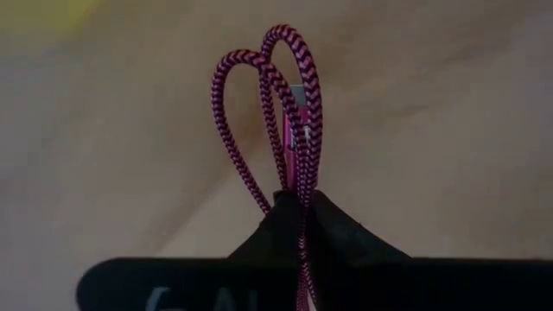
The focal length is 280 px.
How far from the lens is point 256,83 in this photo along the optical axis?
0.395ft

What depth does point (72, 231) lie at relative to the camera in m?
0.134

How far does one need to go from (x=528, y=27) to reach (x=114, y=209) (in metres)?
0.206

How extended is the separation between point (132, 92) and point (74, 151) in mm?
38

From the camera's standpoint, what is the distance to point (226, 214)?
5.47 inches

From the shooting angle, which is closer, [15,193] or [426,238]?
[15,193]

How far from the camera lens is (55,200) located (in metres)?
0.128

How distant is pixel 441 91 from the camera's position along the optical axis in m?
0.128

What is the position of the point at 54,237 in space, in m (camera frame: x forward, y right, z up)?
(0.134, -0.108, -0.038)

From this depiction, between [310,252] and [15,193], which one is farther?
[15,193]

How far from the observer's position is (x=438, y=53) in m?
0.123

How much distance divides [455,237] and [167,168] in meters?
0.158

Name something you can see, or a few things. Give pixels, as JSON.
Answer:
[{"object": "magenta braided USB-C cable", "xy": [285, 122]}]

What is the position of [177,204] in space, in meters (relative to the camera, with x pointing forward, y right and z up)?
(0.135, -0.049, -0.022)

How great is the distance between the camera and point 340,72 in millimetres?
122

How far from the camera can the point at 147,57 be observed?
112 mm

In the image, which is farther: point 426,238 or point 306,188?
point 426,238

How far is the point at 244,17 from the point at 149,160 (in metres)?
0.074
